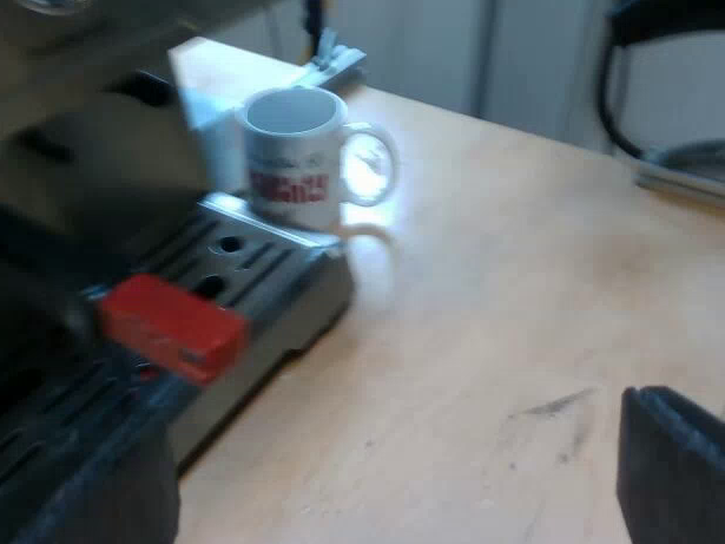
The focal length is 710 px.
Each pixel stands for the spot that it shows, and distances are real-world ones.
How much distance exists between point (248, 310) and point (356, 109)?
38.0 cm

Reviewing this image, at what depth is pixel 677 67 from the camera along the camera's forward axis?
3.867 feet

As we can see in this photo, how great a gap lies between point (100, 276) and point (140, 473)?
0.15m

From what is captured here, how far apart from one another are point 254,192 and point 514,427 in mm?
276

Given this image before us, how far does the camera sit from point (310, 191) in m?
0.56

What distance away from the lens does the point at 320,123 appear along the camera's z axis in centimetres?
58.8

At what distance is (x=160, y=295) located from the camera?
0.24 m

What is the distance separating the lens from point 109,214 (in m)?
0.46

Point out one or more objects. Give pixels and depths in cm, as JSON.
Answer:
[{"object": "white mug", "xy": [296, 159], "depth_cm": 53.6}, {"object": "rail", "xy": [331, 66], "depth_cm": 77.2}]

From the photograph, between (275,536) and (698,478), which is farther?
(275,536)

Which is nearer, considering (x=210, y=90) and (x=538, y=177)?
(x=538, y=177)

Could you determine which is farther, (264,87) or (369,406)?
(264,87)

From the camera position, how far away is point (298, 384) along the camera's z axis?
1.519ft

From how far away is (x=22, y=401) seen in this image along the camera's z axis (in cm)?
38.6

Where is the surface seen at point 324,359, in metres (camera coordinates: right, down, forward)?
(-0.025, 0.059, 0.480)

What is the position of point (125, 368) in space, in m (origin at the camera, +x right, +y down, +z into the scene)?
(-0.132, 0.054, 0.403)

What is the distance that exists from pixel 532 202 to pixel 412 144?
14.2cm

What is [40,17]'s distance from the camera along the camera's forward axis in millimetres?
256
